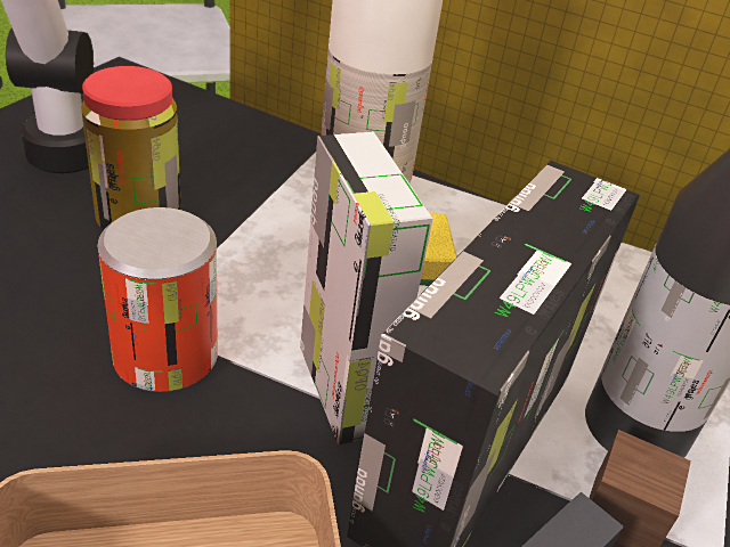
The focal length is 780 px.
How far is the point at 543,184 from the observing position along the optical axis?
486mm

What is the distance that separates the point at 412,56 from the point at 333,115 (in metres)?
0.087

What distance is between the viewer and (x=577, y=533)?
44.1cm

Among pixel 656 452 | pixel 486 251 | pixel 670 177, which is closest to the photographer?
pixel 486 251

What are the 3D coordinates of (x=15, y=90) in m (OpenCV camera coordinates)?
(-1.150, -0.602, 2.568)

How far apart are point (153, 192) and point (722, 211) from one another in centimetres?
43.1

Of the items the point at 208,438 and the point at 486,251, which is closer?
the point at 486,251

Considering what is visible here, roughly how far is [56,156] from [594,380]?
0.515 m

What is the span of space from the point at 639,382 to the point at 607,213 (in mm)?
116

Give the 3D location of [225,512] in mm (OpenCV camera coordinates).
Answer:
(-84, 144, 470)

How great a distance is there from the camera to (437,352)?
0.359 m

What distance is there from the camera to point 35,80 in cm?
68.6

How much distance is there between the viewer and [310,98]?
113.4cm

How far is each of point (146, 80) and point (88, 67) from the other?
0.408 ft

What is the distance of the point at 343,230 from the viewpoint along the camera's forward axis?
45.1 cm

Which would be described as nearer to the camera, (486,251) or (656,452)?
(486,251)

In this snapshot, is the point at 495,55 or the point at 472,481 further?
the point at 495,55

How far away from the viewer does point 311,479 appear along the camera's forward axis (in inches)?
17.75

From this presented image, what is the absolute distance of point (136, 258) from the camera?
1.578ft

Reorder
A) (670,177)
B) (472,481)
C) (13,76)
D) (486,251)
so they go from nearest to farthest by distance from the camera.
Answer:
(472,481)
(486,251)
(13,76)
(670,177)

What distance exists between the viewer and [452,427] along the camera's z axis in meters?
0.370

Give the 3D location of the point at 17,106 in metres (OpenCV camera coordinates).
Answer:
(-0.368, -0.177, 0.826)

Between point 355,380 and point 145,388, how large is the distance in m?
0.153
